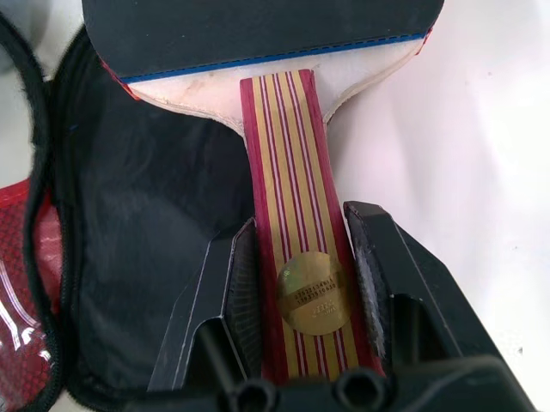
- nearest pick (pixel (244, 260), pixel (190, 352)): Pixel (190, 352)
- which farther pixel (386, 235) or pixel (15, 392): Pixel (15, 392)
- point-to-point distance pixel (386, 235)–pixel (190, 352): 4.5 centimetres
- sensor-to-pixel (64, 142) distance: 18.2 centimetres
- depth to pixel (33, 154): 18.6 centimetres
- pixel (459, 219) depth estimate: 14.3 centimetres
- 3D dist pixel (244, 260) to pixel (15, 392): 15.1 centimetres
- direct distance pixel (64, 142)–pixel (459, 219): 20.0 centimetres
